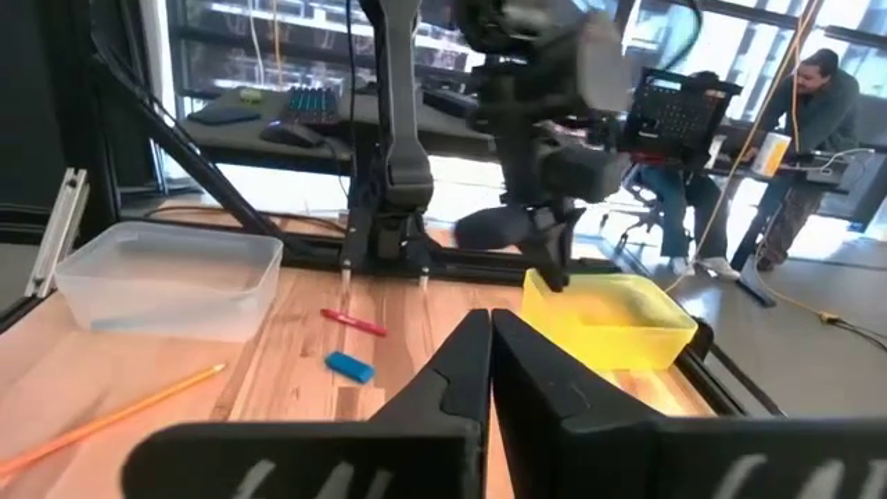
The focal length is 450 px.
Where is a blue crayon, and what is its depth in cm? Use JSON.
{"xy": [343, 362], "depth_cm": 45.6}
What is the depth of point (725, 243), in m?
3.161
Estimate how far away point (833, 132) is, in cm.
252.5
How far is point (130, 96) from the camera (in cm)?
49.7
